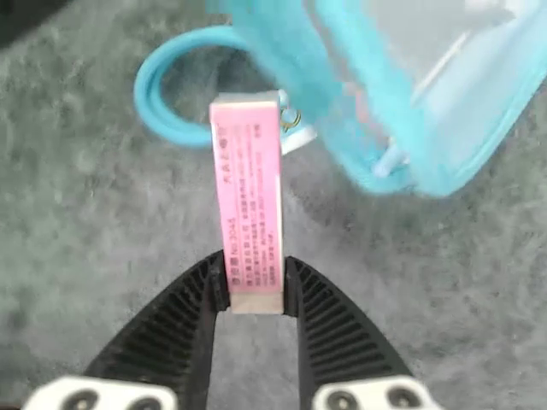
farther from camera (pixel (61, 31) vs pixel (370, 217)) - pixel (370, 217)
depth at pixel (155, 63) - 16.9 centimetres
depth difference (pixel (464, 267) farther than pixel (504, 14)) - 3.4 centimetres
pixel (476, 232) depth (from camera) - 20.8 centimetres
